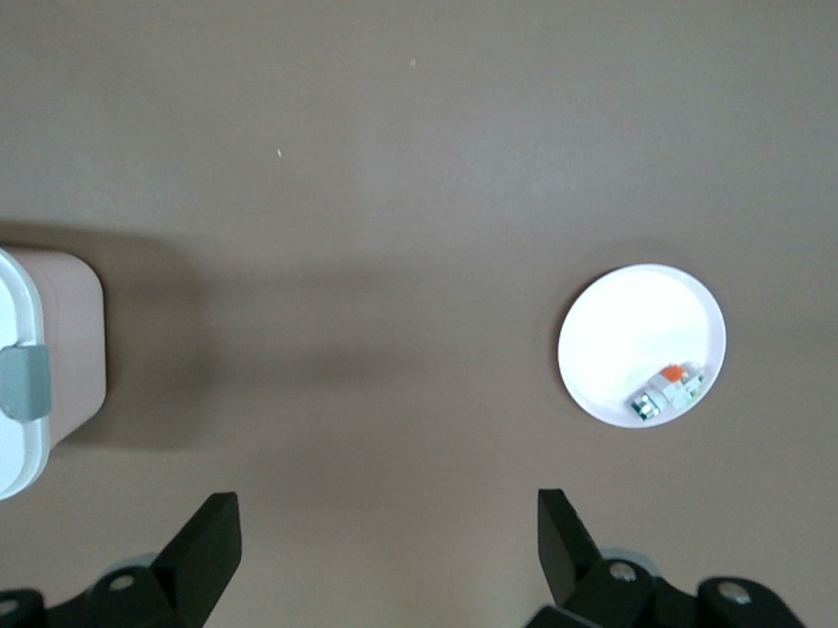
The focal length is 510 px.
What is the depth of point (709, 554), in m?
0.626
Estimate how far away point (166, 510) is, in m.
0.619
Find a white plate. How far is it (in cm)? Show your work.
Pixel: (647, 317)
Edge pixels: (558, 346), (724, 346)
Apparent size = 724 - 558 = 166 px
Physical size: about 18.6 cm
Distance = focal length * physical size / apparent size = 510 * 18.6 / 166 = 57.1 cm
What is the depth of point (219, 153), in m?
0.536
